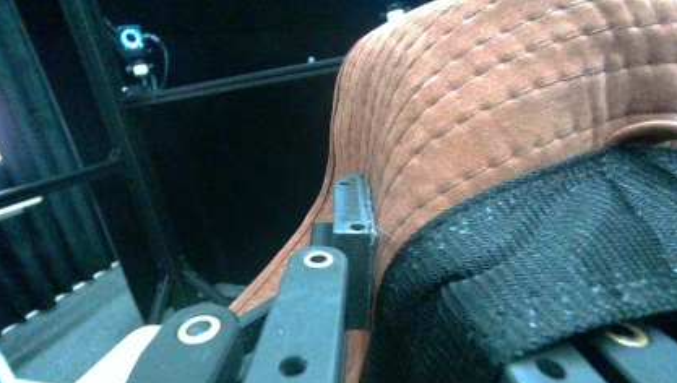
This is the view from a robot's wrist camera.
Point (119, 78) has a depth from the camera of 1.17 meters.
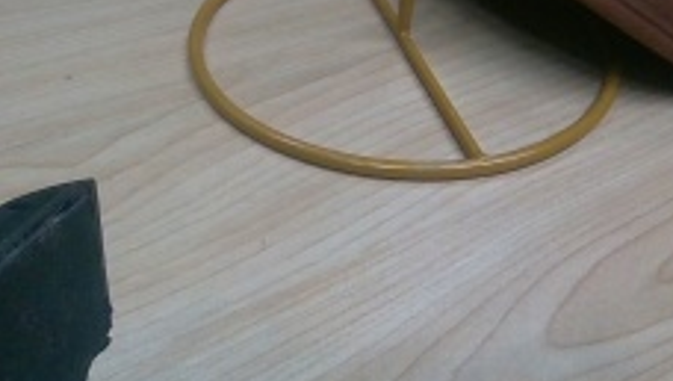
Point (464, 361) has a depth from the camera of 0.15 meters.
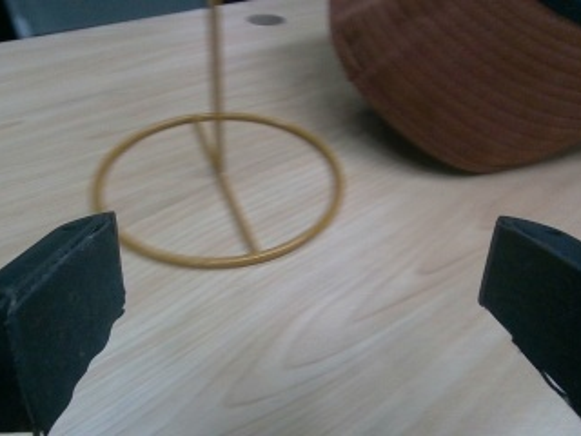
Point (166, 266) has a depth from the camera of 0.20 meters.
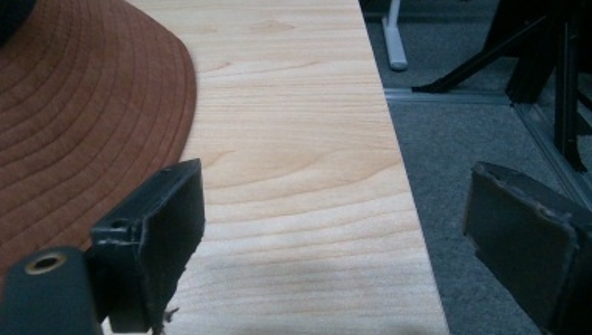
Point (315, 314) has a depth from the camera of 0.12 meters.
